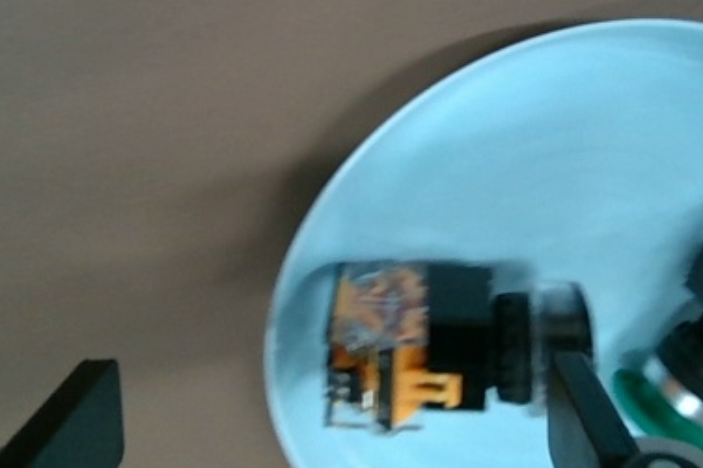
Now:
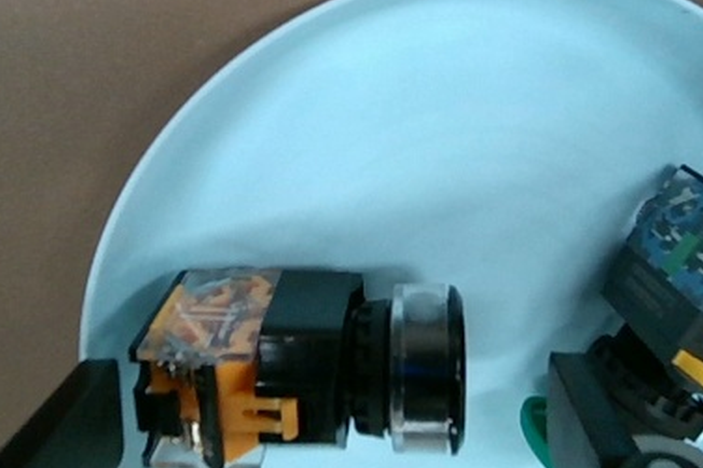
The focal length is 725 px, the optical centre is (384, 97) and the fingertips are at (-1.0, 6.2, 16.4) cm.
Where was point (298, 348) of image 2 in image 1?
[461, 335]
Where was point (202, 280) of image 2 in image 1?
[358, 272]
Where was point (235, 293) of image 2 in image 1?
[390, 284]
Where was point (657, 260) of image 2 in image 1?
out of view
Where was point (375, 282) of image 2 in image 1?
[500, 275]
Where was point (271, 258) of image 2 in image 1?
[412, 253]
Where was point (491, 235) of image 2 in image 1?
[596, 235]
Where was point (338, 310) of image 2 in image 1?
[486, 302]
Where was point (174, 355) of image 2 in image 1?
[357, 338]
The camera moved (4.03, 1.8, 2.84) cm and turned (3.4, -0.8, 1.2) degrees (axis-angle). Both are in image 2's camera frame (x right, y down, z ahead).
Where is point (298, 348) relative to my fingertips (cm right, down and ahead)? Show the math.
Same point in image 1: (461, 335)
Lens distortion: small
Without the rotation = (461, 335) rotated by (-3.4, 0.8, -1.2) degrees = (479, 382)
Parallax in x = 479 - 298 = 181 px
Pixels from centre = 479 - 384 = 95 px
Depth = (focal length * move right - pixels from centre * move ahead) / parallax = (725 * 4.03 - 95 * 2.84) / 181 = (2921.75 - 269.8) / 181 = 2651.95 / 181 = 14.7 cm
Right of the camera = (x - centre x) * depth / focal length = (298 - 384) * 14.7 / 725 = -1.7 cm
Down from the camera = (y - centre y) * depth / focal length = (348 - 97) * 14.7 / 725 = 5.1 cm
From the fingertips = (right, down, depth) - fingertips = (-1.7, 5.1, 14.7) - (-1.0, 6.2, 16.4) = (-0.7, -1.1, -1.7) cm
Would the fingertips close on that exact spot? maybe
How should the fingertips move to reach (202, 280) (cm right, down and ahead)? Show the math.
Same point in image 1: (358, 272)
Lens distortion: small
Without the rotation = (358, 272) rotated by (-3.4, 0.8, -1.2) degrees = (372, 319)
Parallax in x = 372 - 202 = 170 px
Pixels from centre = 372 - 384 = -12 px
Depth = (focal length * move right - pixels from centre * move ahead) / parallax = (725 * 4.03 - (-12) * 2.84) / 170 = (2921.75 - (-34.08)) / 170 = 2955.83 / 170 = 17.4 cm
Right of the camera = (x - centre x) * depth / focal length = (202 - 384) * 17.4 / 725 = -4.4 cm
Down from the camera = (y - centre y) * depth / focal length = (280 - 97) * 17.4 / 725 = 4.4 cm
From the fingertips = (right, down, depth) - fingertips = (-4.4, 4.4, 17.4) - (-1.0, 6.2, 16.4) = (-3.4, -1.8, 1.0) cm
Would the fingertips close on that exact spot? maybe
